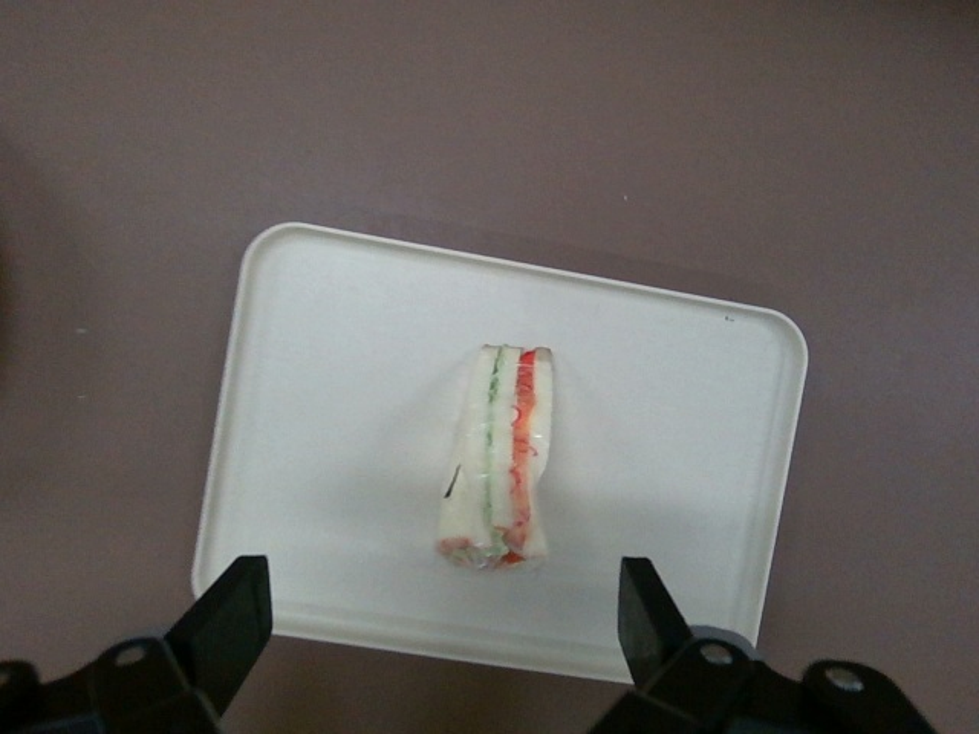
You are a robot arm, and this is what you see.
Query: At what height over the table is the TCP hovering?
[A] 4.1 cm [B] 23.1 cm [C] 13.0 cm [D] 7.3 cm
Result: B
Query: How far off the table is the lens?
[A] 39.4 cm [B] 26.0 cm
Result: A
